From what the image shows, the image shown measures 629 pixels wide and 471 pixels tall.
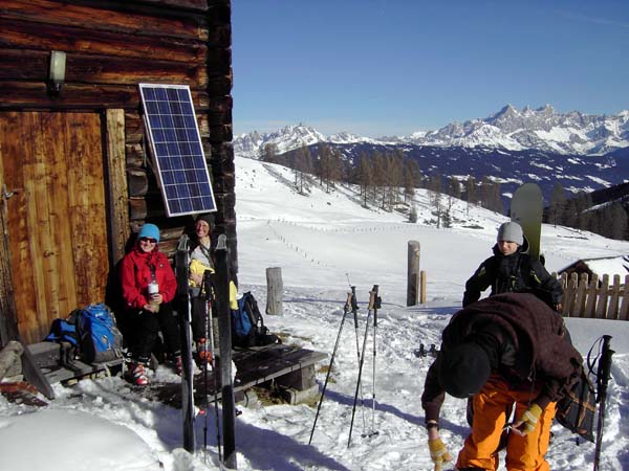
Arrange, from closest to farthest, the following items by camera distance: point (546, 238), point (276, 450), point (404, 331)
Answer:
1. point (276, 450)
2. point (404, 331)
3. point (546, 238)

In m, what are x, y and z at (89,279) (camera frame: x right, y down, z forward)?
(-2.59, 0.51, 6.28)

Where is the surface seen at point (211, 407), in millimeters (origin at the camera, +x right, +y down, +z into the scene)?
(-1010, 1687, 5336)

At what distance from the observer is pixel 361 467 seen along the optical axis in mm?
4773

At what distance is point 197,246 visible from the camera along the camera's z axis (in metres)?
7.01

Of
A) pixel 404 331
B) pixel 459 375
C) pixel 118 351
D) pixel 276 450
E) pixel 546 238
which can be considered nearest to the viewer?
pixel 459 375

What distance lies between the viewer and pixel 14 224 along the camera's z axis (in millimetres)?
5629

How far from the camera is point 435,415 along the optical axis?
3557 mm

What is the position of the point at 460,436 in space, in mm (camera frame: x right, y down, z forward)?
(1487, 2052, 5547)

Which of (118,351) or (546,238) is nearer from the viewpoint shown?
(118,351)

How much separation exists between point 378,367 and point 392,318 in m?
2.65

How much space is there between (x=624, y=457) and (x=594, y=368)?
2.41 metres

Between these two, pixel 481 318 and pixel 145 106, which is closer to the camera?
pixel 481 318

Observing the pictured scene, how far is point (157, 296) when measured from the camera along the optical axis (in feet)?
19.7

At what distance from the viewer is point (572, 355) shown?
11.7 ft

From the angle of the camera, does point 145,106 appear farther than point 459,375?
Yes

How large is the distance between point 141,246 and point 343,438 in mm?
3049

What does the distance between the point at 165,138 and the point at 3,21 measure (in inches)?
78.3

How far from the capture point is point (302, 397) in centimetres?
623

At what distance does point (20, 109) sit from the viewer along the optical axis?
220 inches

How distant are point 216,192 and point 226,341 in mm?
3782

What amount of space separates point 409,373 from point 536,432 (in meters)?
3.89

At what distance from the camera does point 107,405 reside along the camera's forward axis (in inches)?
195
